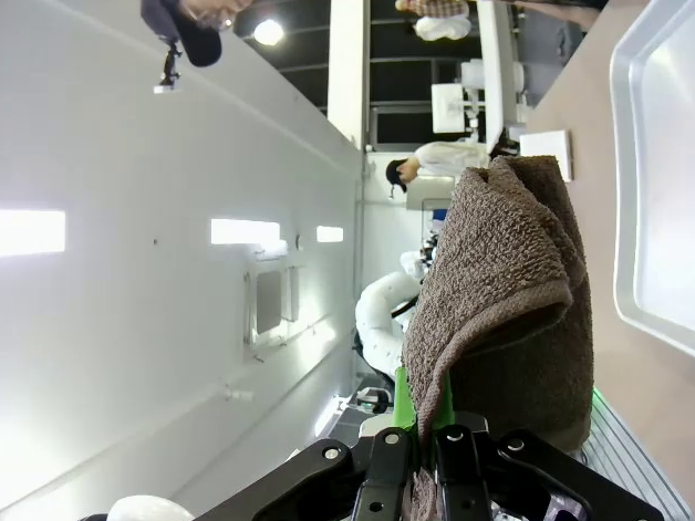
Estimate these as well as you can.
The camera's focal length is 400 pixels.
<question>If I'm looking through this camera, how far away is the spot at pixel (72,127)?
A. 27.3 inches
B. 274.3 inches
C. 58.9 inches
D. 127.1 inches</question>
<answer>C</answer>
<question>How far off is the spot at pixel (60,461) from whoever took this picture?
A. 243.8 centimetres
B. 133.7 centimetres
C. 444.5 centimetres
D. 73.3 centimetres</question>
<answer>B</answer>
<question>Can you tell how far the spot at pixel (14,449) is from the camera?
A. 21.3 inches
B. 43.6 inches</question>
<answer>B</answer>
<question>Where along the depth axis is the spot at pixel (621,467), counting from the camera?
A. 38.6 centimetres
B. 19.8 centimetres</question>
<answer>A</answer>
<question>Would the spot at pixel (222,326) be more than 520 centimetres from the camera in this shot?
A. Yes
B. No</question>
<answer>B</answer>
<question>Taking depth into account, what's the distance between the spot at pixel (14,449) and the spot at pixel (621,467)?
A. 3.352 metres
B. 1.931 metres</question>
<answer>B</answer>
